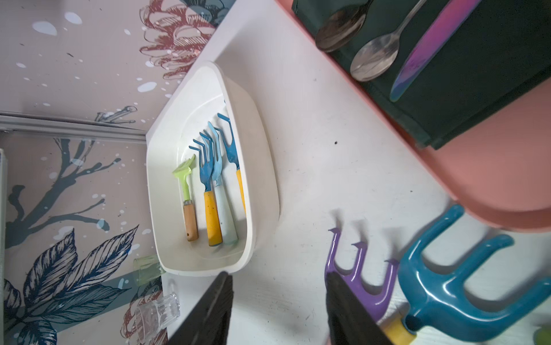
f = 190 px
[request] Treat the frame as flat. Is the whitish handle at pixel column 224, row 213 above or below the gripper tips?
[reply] Above.
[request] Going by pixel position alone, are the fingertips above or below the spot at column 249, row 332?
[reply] Above.
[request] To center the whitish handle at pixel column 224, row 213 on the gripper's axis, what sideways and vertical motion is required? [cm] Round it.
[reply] Left 10 cm, down 15 cm.
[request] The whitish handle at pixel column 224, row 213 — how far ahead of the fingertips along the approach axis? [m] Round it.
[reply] 0.23 m.
